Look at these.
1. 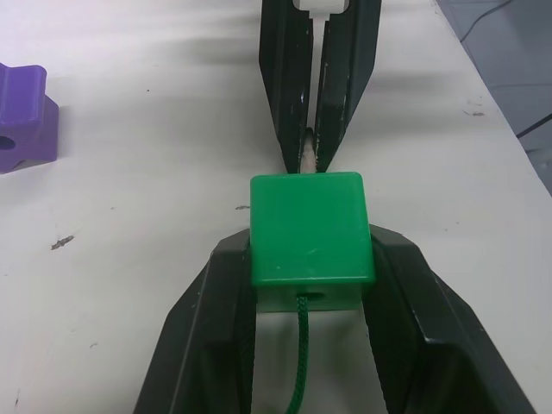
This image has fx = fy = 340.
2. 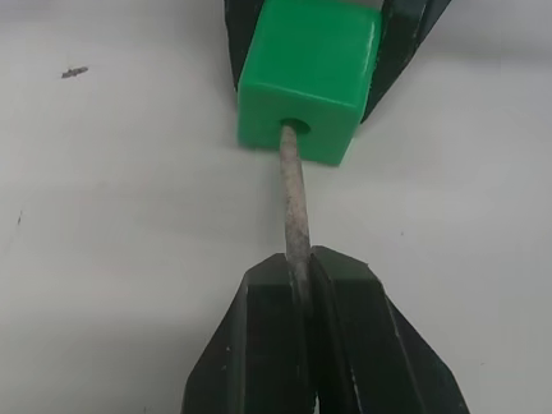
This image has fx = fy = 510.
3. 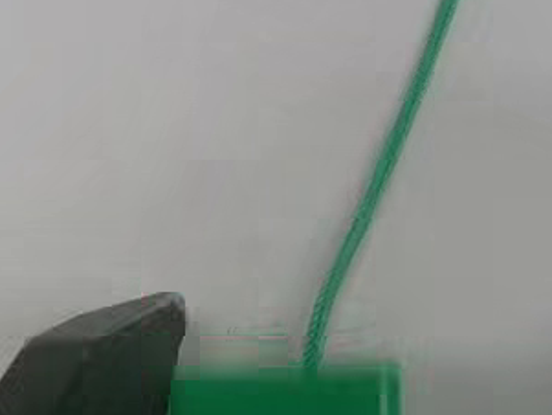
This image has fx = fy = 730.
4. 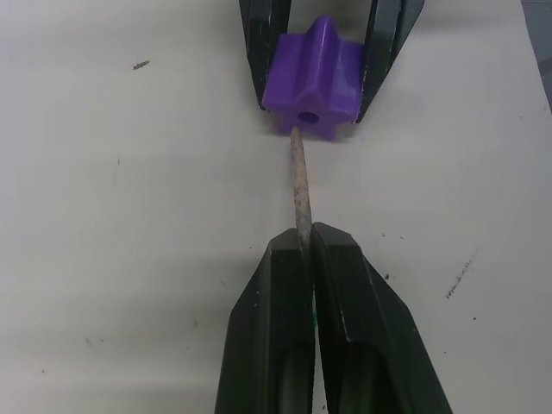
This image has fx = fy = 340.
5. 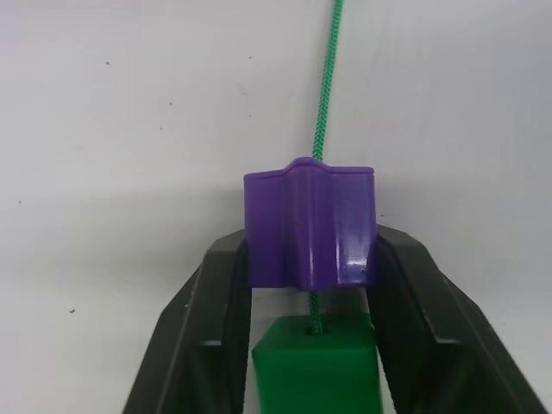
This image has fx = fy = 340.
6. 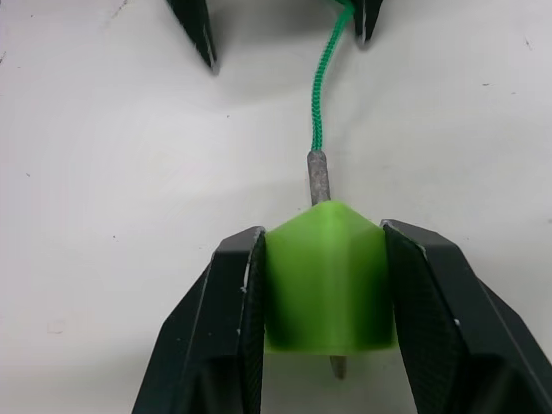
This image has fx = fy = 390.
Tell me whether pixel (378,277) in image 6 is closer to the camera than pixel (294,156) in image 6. yep
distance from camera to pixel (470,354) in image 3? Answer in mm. The z-distance from the camera to pixel (470,354) in image 3 is 104 millimeters.
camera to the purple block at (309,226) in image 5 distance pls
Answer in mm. The camera is separated from the purple block at (309,226) in image 5 by 76 millimeters.
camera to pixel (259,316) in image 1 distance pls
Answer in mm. The estimated depth of pixel (259,316) in image 1 from the camera is 92 millimeters.
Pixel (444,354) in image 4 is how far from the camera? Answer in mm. Relative to the camera, pixel (444,354) in image 4 sits at a depth of 102 millimeters.
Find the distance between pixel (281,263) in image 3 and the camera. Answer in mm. The range from the camera to pixel (281,263) in image 3 is 114 millimeters.
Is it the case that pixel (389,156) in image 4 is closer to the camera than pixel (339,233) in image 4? nope
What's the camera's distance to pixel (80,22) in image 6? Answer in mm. The distance between the lens and pixel (80,22) in image 6 is 133 millimeters.
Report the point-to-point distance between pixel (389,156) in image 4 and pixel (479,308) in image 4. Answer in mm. The real-world distance between pixel (389,156) in image 4 and pixel (479,308) in image 4 is approximately 58 millimeters.
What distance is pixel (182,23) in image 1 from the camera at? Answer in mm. Pixel (182,23) in image 1 is at a depth of 165 millimeters.
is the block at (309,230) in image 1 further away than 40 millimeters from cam yep
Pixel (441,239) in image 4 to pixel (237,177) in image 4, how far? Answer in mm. Straight-line distance, pixel (441,239) in image 4 to pixel (237,177) in image 4: 73 millimeters.
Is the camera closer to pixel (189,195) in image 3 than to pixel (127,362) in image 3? nope
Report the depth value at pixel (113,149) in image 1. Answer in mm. The distance between the lens and pixel (113,149) in image 1 is 127 millimeters.
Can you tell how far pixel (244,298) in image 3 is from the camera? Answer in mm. Looking through the camera, pixel (244,298) in image 3 is about 113 millimeters away.
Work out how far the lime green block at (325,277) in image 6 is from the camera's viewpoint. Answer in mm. The range from the camera to the lime green block at (325,277) in image 6 is 79 millimeters.
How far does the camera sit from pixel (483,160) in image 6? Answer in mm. Seen from the camera, pixel (483,160) in image 6 lies at a depth of 106 millimeters.
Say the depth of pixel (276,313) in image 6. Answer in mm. Pixel (276,313) in image 6 has a depth from the camera of 86 millimeters.
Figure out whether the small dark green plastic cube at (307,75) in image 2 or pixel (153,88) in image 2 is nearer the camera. Depth-wise, of pixel (153,88) in image 2 and the small dark green plastic cube at (307,75) in image 2, the nearer is the small dark green plastic cube at (307,75) in image 2.
